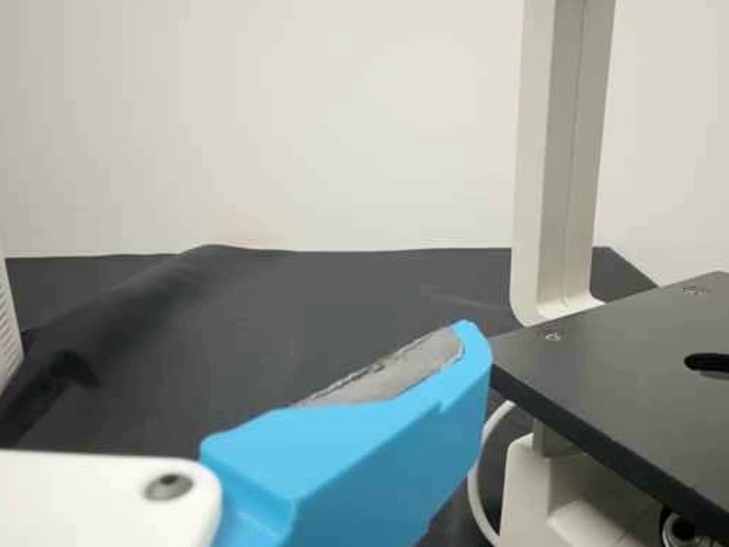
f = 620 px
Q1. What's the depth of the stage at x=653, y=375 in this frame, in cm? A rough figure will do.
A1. 24 cm

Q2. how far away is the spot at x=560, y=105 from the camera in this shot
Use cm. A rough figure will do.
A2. 30 cm

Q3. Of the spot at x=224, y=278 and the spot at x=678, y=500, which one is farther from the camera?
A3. the spot at x=224, y=278

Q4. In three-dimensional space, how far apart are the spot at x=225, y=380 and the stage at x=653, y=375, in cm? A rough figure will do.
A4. 46 cm

